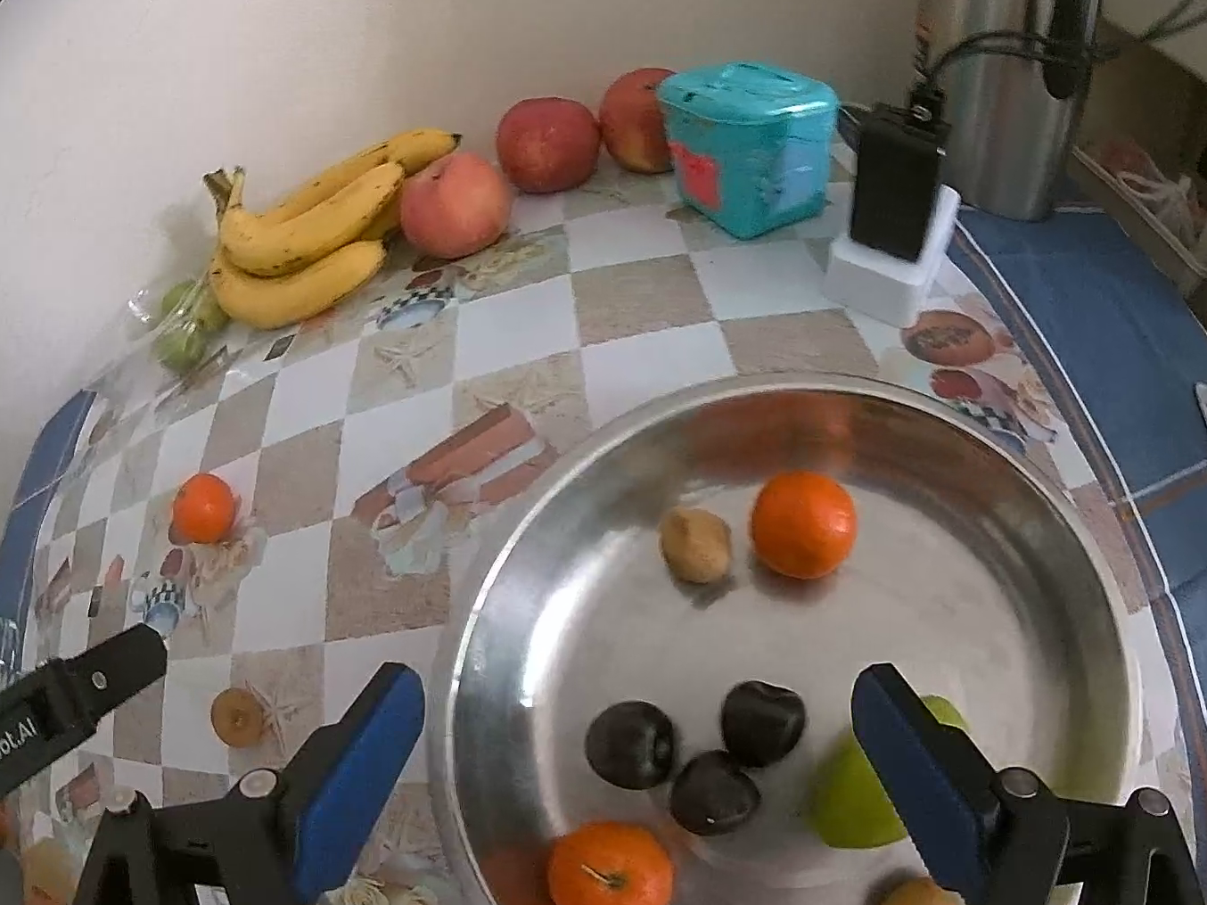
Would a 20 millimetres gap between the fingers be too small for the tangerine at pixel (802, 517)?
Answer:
yes
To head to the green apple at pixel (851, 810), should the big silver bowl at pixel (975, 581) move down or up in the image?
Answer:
down
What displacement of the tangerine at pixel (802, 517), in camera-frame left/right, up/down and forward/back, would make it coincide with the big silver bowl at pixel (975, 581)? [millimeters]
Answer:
right 74 millimetres, down 24 millimetres, forward 7 millimetres
